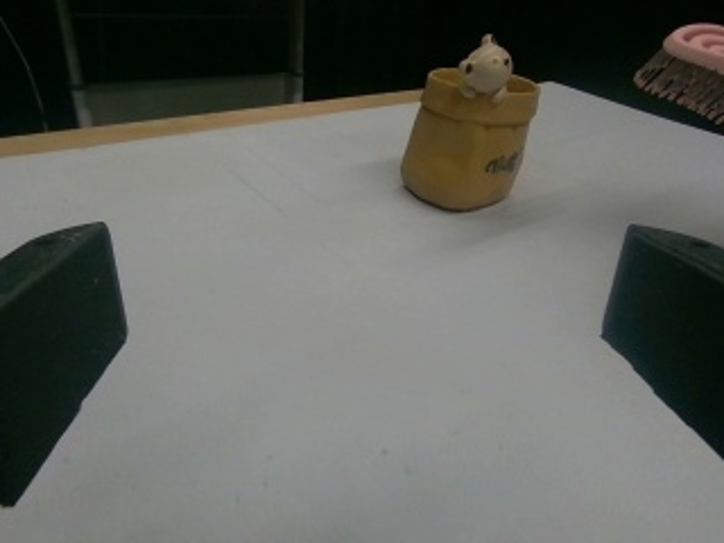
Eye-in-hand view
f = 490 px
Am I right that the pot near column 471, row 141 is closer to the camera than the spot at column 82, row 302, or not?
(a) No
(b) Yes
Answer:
a
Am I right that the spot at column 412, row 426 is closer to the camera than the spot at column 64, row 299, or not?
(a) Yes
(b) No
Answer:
b
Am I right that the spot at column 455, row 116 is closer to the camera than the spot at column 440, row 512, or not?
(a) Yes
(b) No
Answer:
b
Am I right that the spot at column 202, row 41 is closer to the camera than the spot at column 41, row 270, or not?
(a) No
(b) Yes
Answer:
a
